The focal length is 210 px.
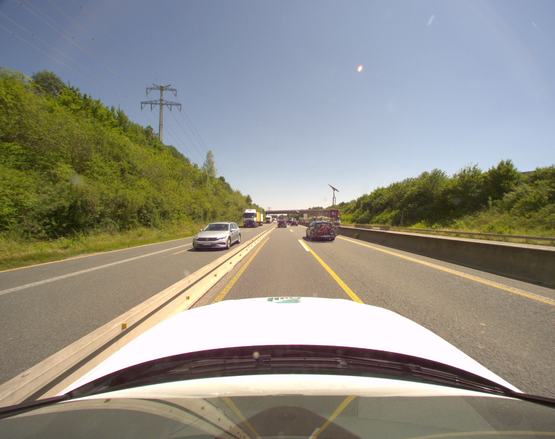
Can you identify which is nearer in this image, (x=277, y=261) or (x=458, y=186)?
(x=277, y=261)

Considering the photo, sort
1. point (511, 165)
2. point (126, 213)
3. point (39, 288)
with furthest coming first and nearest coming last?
point (511, 165), point (126, 213), point (39, 288)

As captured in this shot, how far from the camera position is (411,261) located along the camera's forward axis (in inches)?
289

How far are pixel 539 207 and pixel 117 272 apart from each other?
138ft

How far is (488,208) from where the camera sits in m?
32.6

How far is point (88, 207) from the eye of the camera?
12.6 m

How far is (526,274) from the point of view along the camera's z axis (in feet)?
16.8

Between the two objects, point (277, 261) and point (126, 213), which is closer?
point (277, 261)

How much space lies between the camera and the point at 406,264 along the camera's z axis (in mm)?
6902

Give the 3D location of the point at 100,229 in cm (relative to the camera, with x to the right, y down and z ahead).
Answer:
(-1231, 72, 1411)

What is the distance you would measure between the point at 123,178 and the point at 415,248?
2337 cm

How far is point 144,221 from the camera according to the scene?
18.8m

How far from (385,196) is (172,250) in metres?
69.4

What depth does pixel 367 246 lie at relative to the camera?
11.7 m

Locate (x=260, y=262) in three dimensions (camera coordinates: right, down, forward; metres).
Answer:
(-0.76, 1.57, 7.54)

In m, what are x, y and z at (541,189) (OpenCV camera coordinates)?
(33.95, -3.68, 27.07)

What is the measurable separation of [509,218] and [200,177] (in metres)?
51.7

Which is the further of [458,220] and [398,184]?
[398,184]

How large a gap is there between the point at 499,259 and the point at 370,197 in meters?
77.4

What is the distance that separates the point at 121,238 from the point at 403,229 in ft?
146

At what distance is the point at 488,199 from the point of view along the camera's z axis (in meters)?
34.5

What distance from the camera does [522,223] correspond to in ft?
83.0

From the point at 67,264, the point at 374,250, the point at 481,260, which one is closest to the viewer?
the point at 481,260
